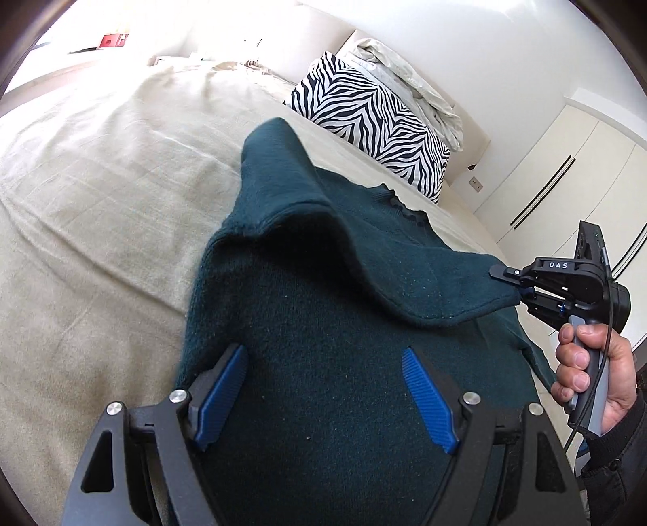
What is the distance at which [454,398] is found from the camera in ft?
0.225

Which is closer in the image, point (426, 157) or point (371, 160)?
point (371, 160)

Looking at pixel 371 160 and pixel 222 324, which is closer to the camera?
pixel 222 324

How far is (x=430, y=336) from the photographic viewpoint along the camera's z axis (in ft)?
0.664

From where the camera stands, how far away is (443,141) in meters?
0.851

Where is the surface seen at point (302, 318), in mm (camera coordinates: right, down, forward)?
(-11, 22, 137)

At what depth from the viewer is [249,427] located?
0.297 ft

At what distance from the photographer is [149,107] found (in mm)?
189

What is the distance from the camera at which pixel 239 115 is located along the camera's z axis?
0.318 metres

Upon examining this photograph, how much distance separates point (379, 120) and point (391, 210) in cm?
51.5

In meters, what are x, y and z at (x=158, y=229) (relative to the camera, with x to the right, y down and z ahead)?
(-0.097, -0.029, 0.120)

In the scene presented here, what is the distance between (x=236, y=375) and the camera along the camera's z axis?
92mm

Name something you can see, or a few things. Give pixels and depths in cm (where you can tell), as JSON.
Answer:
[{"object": "beige bed", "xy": [101, 202]}, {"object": "zebra-striped pillow", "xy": [372, 121], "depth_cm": 65.3}, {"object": "dark teal knitted sweater", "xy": [324, 324], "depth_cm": 14.2}, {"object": "pale pillow", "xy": [413, 73]}]

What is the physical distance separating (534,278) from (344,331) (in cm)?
24.8

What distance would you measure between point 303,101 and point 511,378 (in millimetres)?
824

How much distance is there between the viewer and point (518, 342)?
0.330 meters

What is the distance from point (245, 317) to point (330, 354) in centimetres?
5.0

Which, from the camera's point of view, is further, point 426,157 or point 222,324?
point 426,157
